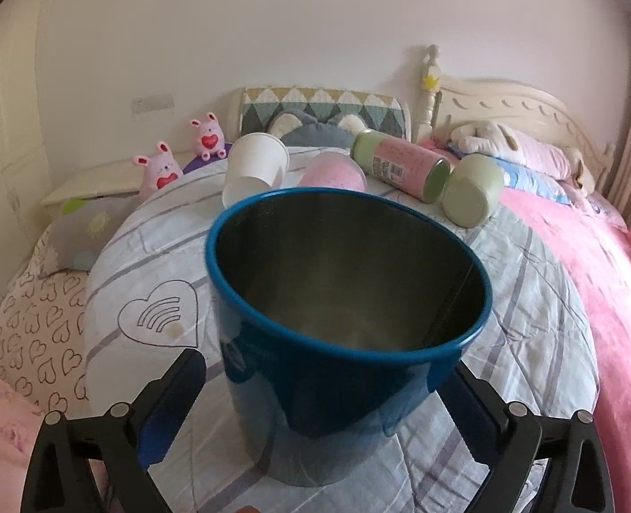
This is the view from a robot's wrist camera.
The surface at (397, 95) appears at a camera distance of 111.0 cm.
The depth of the surface at (451, 434) exceeds that of the surface at (422, 314) by 3.2 cm.
In this image, the depth of the surface at (460, 111) is roughly 108.7 cm.
The z-distance from the camera to the surface at (189, 485) is 9.0 cm.
Looking at the surface at (494, 184) and the surface at (530, 276), the camera sits closer to the surface at (530, 276).
The surface at (422, 314) and the surface at (451, 434) are 9.3 cm apart.
